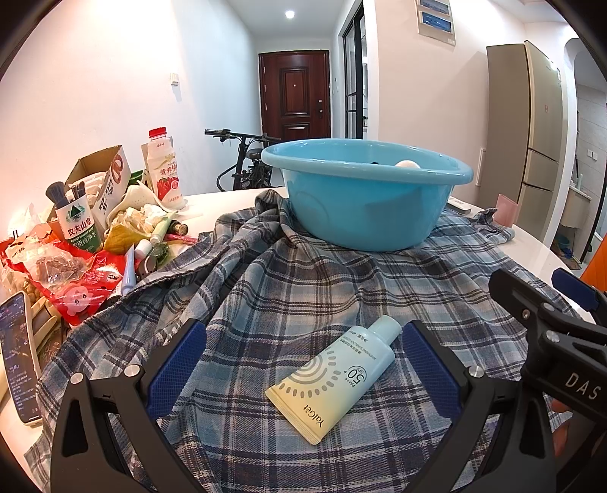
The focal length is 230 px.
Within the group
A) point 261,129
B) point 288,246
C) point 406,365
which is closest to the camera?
point 406,365

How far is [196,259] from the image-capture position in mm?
228

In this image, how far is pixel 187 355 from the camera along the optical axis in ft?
0.27

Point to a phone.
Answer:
[17, 357]

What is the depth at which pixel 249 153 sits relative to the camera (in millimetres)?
1637

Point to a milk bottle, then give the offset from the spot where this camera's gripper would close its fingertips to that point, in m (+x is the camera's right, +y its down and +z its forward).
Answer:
(164, 171), offset (-0.280, -0.202, 0.262)

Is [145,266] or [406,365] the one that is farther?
[145,266]

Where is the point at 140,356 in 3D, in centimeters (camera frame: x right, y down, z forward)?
(-11.9, 7.6, 12.9)

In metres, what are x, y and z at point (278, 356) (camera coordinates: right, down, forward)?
(-0.018, 0.080, 0.169)

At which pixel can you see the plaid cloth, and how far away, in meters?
[288, 288], 0.240 meters

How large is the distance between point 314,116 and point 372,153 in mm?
3695

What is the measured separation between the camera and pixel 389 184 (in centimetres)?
20.2

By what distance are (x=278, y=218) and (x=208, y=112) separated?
171.8 cm

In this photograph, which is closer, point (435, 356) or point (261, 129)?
point (435, 356)

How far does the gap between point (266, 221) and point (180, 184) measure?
1202mm

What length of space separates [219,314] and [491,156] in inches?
78.87

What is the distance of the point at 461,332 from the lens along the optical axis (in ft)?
0.57

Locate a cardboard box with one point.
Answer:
[103,178]

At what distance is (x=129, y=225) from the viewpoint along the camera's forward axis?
10.36 inches

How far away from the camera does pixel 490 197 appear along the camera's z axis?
133.0 centimetres

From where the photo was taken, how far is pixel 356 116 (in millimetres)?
2179

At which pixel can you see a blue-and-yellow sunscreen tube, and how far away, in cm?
(334, 379), 13.8 cm

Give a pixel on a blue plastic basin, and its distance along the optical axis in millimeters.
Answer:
[364, 193], 217 millimeters
